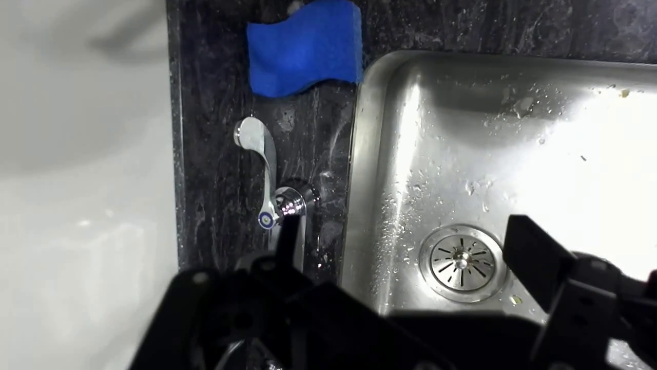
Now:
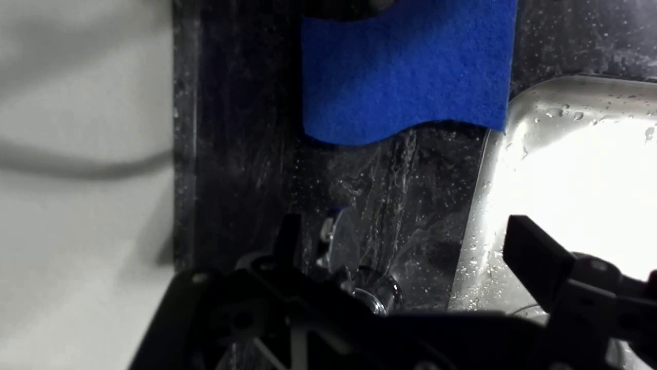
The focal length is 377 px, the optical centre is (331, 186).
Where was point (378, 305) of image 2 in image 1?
[300, 198]
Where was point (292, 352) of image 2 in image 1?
on the gripper
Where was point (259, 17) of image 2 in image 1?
[217, 24]
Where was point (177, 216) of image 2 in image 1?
[173, 128]
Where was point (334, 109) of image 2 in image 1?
[267, 75]
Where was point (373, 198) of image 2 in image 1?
[298, 132]
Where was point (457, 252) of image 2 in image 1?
[348, 163]
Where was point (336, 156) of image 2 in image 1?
[276, 107]
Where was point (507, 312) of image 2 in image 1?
[427, 234]
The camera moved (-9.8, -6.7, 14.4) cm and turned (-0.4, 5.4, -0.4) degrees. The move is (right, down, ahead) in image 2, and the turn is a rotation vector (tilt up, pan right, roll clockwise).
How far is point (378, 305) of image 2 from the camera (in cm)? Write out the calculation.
Same point in image 1: (300, 198)
Lens distortion: small
Corrected for the turn = (300, 198) rotated by (0.4, -5.4, 0.4) degrees = (264, 195)
Shift in x = 264 - 378 = -114 px
Pixels from centre = 264 - 331 = -67 px
Depth = (focal length · move right - pixels from centre · move ahead) / shift = (377 · (-9.8) - (-67) · 14.4) / (-114) = (-3694.6 - (-964.8)) / (-114) = -2729.8 / (-114) = 23.9 cm
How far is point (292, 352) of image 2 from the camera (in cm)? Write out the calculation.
Same point in image 1: it moves with the camera, so can't triangulate
Depth by eye ≈ 9.9 cm
